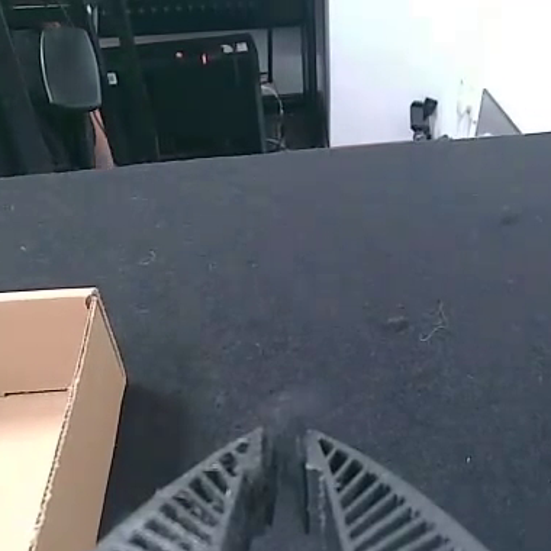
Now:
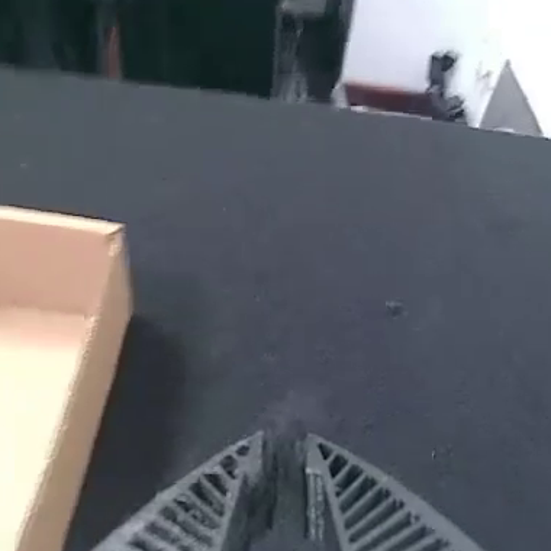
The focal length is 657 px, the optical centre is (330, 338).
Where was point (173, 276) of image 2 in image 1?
[167, 336]
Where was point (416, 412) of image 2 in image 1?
[444, 426]
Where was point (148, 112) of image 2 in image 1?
[128, 190]
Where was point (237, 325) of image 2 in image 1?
[239, 372]
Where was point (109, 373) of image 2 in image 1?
[108, 443]
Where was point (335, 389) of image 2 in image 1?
[352, 418]
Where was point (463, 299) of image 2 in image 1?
[474, 302]
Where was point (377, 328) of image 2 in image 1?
[387, 348]
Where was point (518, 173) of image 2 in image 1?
[509, 172]
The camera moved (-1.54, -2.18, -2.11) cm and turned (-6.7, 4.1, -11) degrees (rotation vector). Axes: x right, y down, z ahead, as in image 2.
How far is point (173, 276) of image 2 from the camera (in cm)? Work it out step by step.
Match in image 1: (167, 336)
Lens distortion: small
Corrected for the turn = (167, 336) rotated by (6.7, -4.1, 11) degrees = (125, 222)
Parallax in y = 222 - 276 = -54 px
Pixels from centre = 222 - 338 = -116 px
Depth = (focal length · move down - pixels from centre · move ahead) / parallax = (657 · (-2.18) - (-116) · (-2.11)) / (-54) = (-1432.26 - 244.76) / (-54) = -1677.02 / (-54) = 31.1 cm
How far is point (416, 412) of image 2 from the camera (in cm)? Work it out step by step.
Match in image 1: (444, 426)
Lens distortion: small
Corrected for the turn = (444, 426) rotated by (6.7, -4.1, 11) degrees = (384, 364)
Parallax in y = 364 - 412 = -48 px
Pixels from centre = 364 - 338 = 26 px
Depth = (focal length · move down - pixels from centre · move ahead) / parallax = (657 · (-2.18) - 26 · (-2.11)) / (-48) = (-1432.26 - (-54.86)) / (-48) = -1377.4 / (-48) = 28.7 cm
